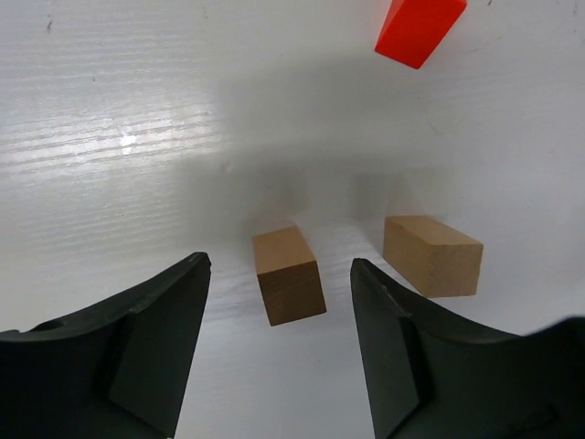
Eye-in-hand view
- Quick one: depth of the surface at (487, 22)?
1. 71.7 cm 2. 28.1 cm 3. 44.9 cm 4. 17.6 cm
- 4. 17.6 cm
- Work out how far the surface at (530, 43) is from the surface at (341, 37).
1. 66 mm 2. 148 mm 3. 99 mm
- 3. 99 mm
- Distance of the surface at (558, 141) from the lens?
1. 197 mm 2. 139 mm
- 1. 197 mm
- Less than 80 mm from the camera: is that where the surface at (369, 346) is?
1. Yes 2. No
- 2. No
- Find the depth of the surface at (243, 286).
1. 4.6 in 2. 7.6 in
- 2. 7.6 in
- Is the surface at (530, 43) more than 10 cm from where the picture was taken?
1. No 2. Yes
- 2. Yes
